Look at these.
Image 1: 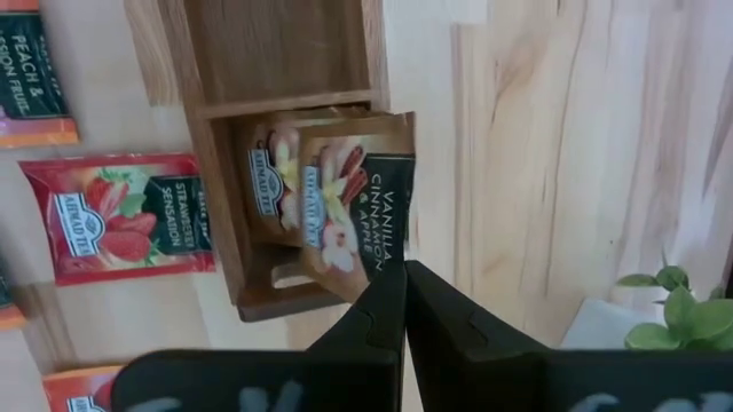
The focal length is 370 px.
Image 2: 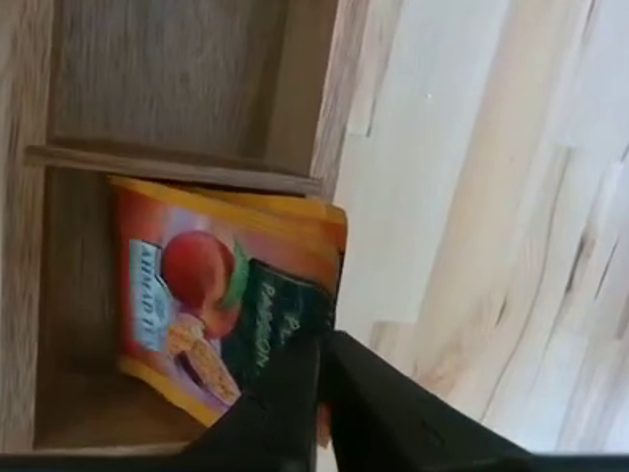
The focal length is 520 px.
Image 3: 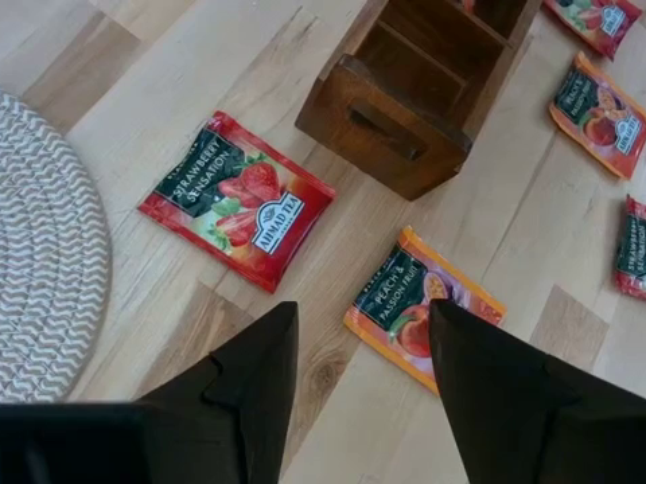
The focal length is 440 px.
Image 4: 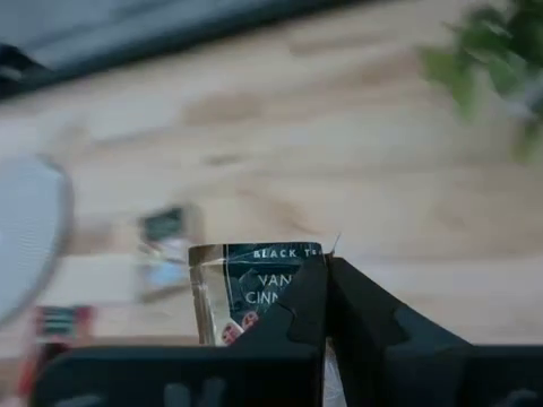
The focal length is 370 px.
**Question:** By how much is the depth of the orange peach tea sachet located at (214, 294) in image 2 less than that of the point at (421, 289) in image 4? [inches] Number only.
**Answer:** 4.4

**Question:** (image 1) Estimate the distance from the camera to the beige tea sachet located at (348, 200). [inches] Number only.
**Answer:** 5.2

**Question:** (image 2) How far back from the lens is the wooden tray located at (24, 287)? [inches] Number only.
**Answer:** 4.5

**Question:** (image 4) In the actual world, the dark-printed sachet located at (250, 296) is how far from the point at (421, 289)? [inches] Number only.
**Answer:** 6.5

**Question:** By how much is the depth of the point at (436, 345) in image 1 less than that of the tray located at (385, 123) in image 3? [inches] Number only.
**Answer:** 4.9

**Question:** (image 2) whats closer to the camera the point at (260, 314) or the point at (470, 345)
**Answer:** point at (260, 314)

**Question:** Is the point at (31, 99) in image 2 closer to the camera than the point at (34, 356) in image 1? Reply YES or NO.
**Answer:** YES

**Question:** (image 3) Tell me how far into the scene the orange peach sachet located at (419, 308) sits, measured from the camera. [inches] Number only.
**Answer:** 9.1

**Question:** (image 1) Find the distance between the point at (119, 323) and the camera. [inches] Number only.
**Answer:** 7.8

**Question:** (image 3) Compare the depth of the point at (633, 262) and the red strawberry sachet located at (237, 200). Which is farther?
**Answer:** point at (633, 262)

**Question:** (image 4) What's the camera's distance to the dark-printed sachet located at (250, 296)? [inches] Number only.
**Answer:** 4.4

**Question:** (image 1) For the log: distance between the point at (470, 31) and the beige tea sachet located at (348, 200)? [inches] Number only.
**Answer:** 5.1

